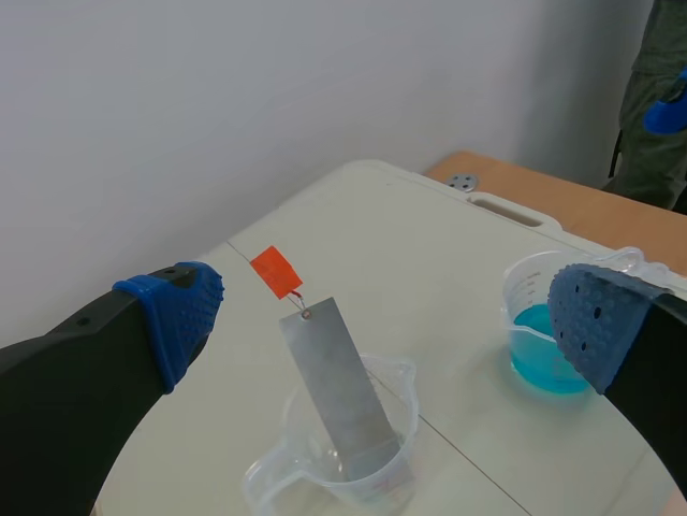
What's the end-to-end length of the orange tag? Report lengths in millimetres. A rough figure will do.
32
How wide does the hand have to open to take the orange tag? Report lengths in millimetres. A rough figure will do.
20
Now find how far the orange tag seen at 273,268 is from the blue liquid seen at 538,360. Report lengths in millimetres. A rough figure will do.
211
